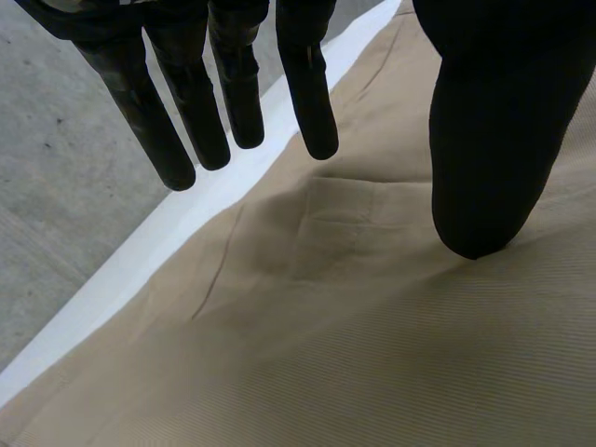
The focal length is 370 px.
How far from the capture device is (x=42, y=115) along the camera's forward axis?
18.34 inches

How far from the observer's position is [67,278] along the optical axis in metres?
0.455

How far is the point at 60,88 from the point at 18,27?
81mm

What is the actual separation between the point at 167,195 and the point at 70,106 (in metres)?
0.174

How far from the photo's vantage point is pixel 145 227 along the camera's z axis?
514 mm

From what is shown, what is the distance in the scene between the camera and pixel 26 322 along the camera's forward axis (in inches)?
16.43

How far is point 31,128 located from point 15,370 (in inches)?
11.24

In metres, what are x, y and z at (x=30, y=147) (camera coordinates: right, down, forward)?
(-0.334, -0.098, 0.450)

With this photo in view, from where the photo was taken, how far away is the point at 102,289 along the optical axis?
0.432 m

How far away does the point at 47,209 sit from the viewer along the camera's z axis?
0.452 metres

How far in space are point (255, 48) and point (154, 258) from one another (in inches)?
21.84

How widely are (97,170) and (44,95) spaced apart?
112 millimetres

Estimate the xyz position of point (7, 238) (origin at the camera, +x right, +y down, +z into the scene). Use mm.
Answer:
(-336, 14, 418)

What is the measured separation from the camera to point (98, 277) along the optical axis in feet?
1.519

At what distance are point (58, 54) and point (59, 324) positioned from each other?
0.359 metres

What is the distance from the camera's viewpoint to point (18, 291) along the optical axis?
0.417 metres

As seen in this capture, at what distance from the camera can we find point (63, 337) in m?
0.385

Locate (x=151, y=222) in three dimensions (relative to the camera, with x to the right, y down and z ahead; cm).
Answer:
(-21.2, -0.6, 52.3)
